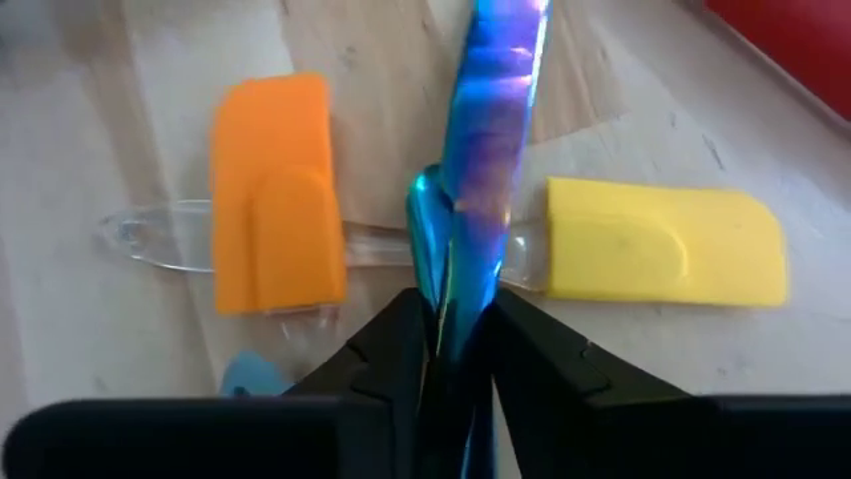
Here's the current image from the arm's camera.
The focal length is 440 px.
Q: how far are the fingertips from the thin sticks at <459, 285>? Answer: 1.6 cm
